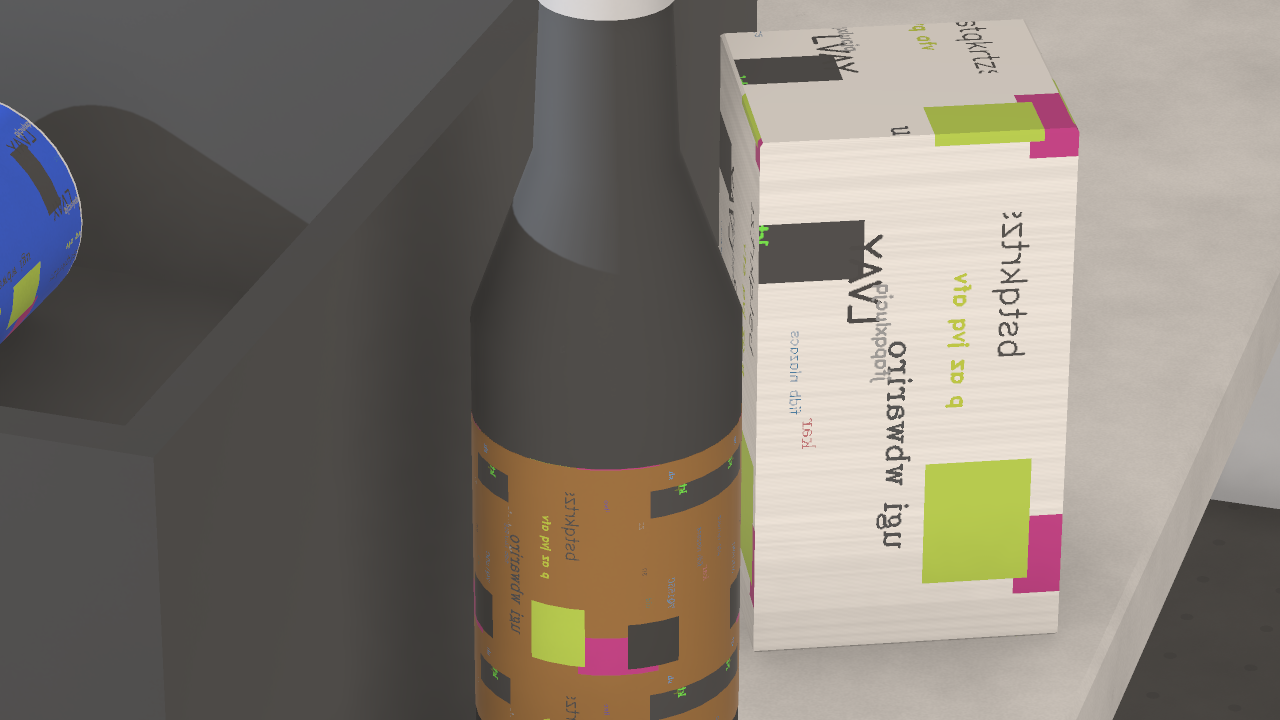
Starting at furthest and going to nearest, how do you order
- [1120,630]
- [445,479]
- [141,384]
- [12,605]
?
[141,384]
[1120,630]
[445,479]
[12,605]

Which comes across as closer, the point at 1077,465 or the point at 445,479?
the point at 445,479

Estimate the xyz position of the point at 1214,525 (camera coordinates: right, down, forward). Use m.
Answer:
(0.316, 0.091, 2.843)

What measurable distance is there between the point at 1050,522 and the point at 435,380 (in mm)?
186

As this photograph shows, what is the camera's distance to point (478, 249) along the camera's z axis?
117.8 cm

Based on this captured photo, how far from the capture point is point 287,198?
1433 mm

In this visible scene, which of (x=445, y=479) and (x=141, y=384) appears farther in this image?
(x=141, y=384)

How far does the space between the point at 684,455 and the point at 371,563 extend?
7.5 centimetres

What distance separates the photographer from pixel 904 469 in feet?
4.13

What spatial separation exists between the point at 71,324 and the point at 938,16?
0.34 meters

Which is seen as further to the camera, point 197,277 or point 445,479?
point 197,277

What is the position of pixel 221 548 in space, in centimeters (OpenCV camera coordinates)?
(-8.5, 3.8, 104.7)

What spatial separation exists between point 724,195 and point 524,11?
0.10 metres

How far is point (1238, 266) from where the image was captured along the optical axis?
4.834 feet

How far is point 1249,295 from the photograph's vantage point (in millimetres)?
1457

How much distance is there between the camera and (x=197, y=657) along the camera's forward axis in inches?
41.08

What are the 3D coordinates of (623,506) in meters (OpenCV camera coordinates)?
(-0.004, 0.032, 1.122)

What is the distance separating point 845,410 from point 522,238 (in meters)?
0.16

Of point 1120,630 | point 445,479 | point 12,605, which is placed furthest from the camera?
point 1120,630

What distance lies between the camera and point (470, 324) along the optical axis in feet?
3.71

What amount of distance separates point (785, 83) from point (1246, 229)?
0.29m

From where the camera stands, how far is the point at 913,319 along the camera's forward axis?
1240 millimetres

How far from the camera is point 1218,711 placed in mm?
2664
